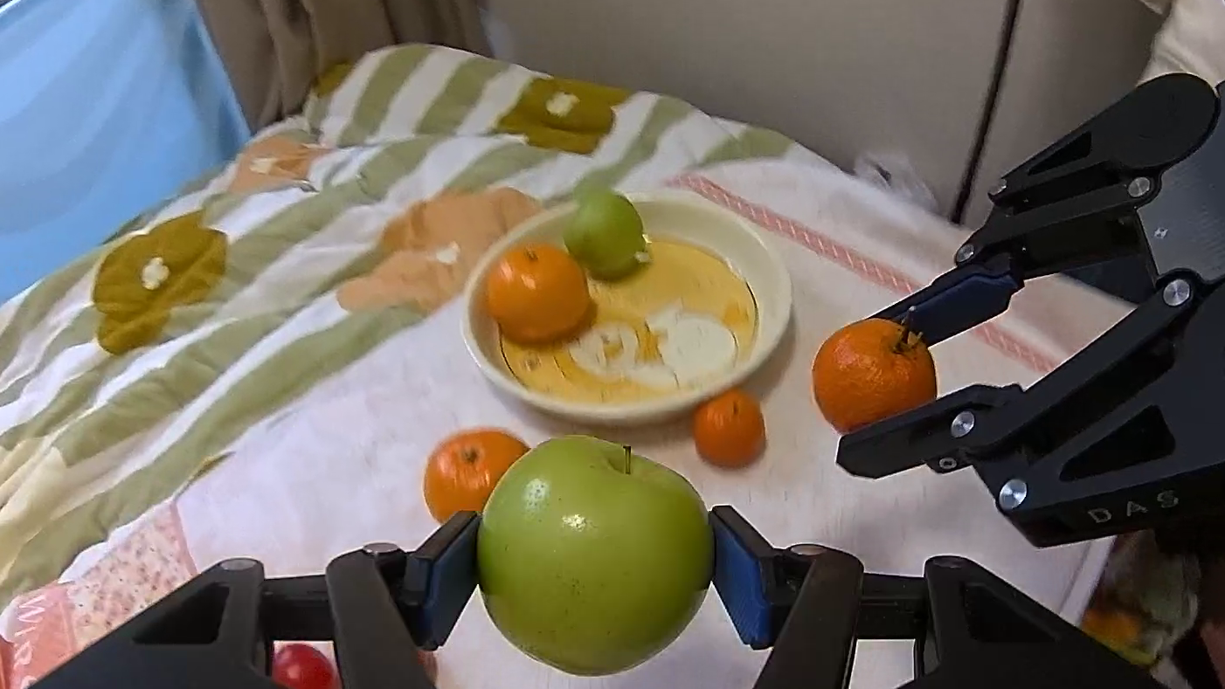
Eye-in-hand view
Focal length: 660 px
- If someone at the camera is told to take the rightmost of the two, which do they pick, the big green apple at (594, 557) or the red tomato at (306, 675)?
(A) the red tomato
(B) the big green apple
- (B) the big green apple
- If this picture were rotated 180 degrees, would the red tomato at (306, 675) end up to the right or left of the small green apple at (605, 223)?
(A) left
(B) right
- (B) right
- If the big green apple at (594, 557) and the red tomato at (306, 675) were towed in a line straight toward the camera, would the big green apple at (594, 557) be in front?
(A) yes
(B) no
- (A) yes
